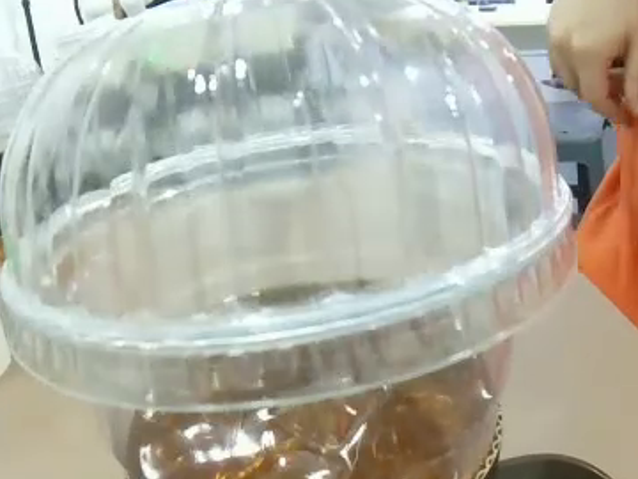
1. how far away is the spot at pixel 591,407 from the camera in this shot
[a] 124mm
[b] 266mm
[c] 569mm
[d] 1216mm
[b] 266mm
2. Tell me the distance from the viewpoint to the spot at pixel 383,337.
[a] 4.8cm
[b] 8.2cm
[b] 8.2cm
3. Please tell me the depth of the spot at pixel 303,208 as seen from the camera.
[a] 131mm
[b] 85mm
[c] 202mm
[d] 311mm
[b] 85mm
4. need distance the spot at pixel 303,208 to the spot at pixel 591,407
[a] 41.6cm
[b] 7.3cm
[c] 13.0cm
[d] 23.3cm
[d] 23.3cm
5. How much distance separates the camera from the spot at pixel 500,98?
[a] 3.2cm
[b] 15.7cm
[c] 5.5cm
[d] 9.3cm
[d] 9.3cm
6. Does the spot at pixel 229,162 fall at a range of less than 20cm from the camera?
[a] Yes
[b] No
[a] Yes
